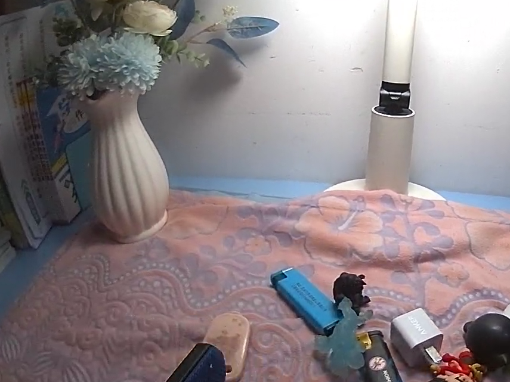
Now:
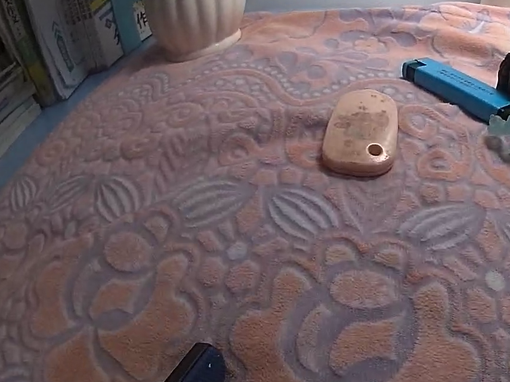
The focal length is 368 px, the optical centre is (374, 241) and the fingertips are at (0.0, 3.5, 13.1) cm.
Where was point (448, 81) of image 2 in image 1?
[296, 298]
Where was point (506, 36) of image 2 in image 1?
[371, 227]
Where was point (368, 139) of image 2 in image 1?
[224, 359]
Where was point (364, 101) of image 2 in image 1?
[227, 325]
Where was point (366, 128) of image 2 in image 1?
[224, 350]
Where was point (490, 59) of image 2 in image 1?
[348, 259]
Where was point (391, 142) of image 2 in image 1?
[239, 361]
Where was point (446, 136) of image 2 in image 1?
[283, 351]
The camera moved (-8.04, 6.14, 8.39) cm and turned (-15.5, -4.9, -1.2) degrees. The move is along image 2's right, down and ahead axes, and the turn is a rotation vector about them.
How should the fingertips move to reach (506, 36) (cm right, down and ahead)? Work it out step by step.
Match in image 1: (371, 227)
Lens distortion: too large to triangulate
Depth by eye ~ 25.6 cm
Right of the camera ~ 10.9 cm
Down from the camera ~ -17.0 cm
From the fingertips = (right, down, depth) - fingertips = (10.9, -17.0, 25.6) - (0.0, 3.5, 13.1) = (10.9, -20.5, 12.5) cm
Between the fingers? no
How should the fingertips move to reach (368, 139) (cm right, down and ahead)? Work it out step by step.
Match in image 1: (224, 359)
Lens distortion: too large to triangulate
Depth by eye ~ 16.6 cm
Right of the camera = (x - centre x) * depth / focal length = (368 - 374) * 16.6 / 368 = -0.3 cm
Down from the camera = (y - centre y) * depth / focal length = (139 - 241) * 16.6 / 368 = -4.6 cm
From the fingertips = (right, down, depth) - fingertips = (-0.3, -4.6, 16.6) - (0.0, 3.5, 13.1) = (-0.3, -8.1, 3.5) cm
Between the fingers? no
